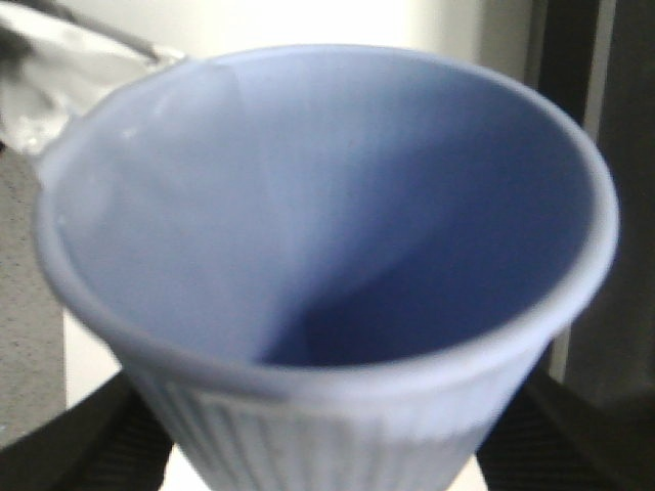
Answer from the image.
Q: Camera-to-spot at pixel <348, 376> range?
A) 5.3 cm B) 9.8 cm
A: A
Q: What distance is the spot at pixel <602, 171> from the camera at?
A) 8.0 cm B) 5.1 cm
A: A
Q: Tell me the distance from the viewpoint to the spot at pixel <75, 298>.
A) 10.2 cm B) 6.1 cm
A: B
